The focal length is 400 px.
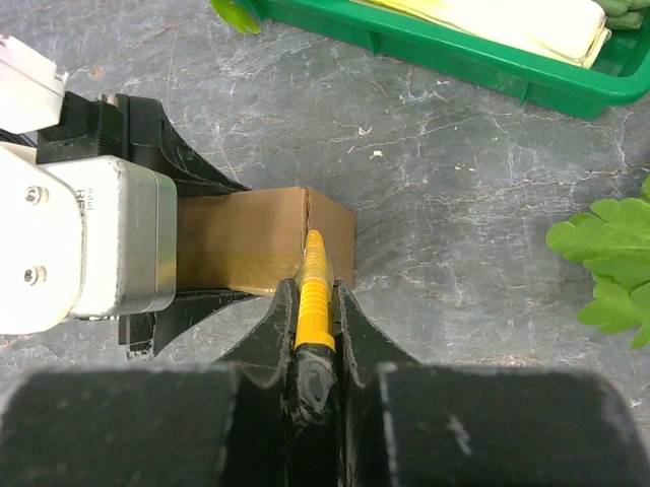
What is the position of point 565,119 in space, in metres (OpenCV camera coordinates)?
(0.175, -0.090, 0.284)

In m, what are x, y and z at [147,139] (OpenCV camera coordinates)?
(-0.071, -0.042, 0.160)

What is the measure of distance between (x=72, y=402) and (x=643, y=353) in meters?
0.311

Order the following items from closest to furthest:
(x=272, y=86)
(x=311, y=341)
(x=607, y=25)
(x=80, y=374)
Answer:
1. (x=80, y=374)
2. (x=311, y=341)
3. (x=607, y=25)
4. (x=272, y=86)

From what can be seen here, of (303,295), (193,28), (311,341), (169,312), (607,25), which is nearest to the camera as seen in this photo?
(311,341)

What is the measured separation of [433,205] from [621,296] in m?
0.132

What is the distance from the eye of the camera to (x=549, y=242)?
0.816 feet

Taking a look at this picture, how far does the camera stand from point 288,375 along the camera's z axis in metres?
0.076

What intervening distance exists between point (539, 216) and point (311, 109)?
20.6cm

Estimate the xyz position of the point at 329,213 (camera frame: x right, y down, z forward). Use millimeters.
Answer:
(4, -19, 250)

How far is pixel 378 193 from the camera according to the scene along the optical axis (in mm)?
319

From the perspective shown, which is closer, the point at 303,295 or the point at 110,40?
the point at 303,295

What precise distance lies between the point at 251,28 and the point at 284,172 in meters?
0.151

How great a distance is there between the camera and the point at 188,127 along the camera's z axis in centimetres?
39.4

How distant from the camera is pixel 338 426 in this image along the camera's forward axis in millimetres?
77

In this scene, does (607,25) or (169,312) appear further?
(607,25)

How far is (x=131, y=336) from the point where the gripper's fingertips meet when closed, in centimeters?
7.3

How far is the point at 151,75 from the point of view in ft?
1.389

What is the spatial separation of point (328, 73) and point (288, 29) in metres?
0.068

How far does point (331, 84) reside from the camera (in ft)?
1.149

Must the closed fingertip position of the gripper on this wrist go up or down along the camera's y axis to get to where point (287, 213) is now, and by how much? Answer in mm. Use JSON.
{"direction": "up", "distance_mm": 35}

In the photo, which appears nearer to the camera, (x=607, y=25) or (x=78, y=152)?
(x=78, y=152)

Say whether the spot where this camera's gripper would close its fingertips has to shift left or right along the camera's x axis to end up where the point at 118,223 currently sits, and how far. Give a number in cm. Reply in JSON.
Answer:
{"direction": "left", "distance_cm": 4.9}

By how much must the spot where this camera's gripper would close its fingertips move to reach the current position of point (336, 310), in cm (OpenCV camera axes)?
(0.6, 0.1, -3.5)

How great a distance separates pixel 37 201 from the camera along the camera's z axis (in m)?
0.098

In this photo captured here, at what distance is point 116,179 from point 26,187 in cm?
2.4

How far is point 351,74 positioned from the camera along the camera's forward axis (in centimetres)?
34.6
